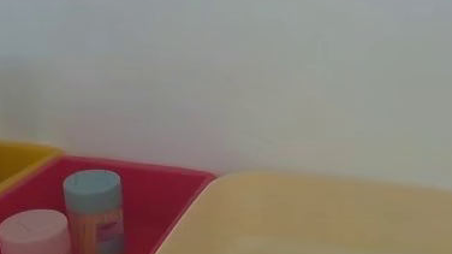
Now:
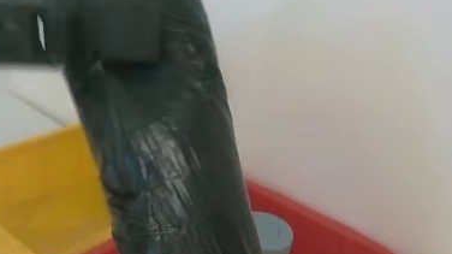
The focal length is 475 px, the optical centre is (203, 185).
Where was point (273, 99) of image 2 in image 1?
[73, 76]
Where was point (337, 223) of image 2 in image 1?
[159, 166]
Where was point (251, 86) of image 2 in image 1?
[51, 71]
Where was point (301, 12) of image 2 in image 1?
out of view
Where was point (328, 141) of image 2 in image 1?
[130, 98]
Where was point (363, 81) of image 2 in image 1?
[140, 37]
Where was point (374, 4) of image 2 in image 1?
out of view
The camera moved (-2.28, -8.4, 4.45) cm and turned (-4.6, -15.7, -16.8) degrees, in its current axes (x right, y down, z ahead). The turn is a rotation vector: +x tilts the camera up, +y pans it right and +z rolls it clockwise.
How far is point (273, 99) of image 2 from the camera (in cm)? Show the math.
In image 1: (73, 76)
Lens distortion: small
Without the rotation = (73, 76) rotated by (4.6, 15.7, 16.8) degrees = (245, 25)
Shift in y = 25 - 99 = -74 px
Pixels from centre = 25 - 185 = -160 px
Depth = (focal length · move down - pixels from centre · move ahead) / shift = (475 · (-8.4) - (-160) · 4.45) / (-74) = (-3990 - (-712)) / (-74) = -3278 / (-74) = 44.3 cm
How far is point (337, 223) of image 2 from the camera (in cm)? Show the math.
In image 1: (159, 166)
Lens distortion: small
Without the rotation = (159, 166) rotated by (4.6, 15.7, 16.8) degrees = (302, 135)
Shift in y = 135 - 223 = -88 px
Pixels from centre = 135 - 185 = -50 px
Depth = (focal length · move down - pixels from centre · move ahead) / shift = (475 · (-8.4) - (-50) · 4.45) / (-88) = (-3990 - (-222.5)) / (-88) = -3767.5 / (-88) = 42.8 cm
